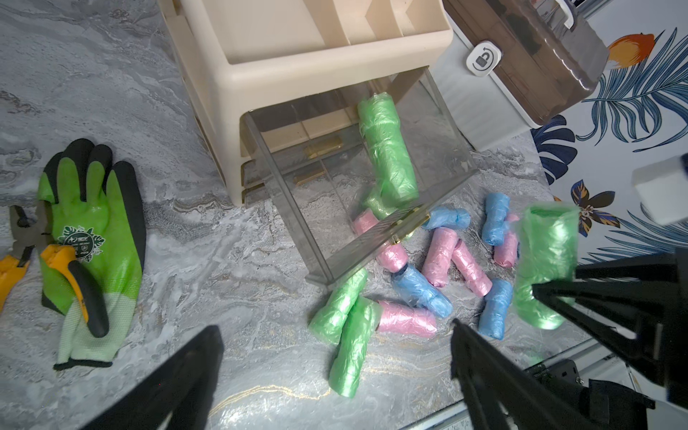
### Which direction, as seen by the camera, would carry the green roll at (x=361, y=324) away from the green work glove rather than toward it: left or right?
right

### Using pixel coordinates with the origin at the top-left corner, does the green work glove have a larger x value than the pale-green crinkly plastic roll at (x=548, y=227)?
no

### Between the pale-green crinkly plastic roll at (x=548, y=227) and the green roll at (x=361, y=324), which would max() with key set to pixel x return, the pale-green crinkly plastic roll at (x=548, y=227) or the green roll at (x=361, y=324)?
the pale-green crinkly plastic roll

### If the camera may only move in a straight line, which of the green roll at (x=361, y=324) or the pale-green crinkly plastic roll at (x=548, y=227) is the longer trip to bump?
the green roll

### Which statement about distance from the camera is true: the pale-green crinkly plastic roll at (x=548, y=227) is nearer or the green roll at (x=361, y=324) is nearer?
the pale-green crinkly plastic roll is nearer

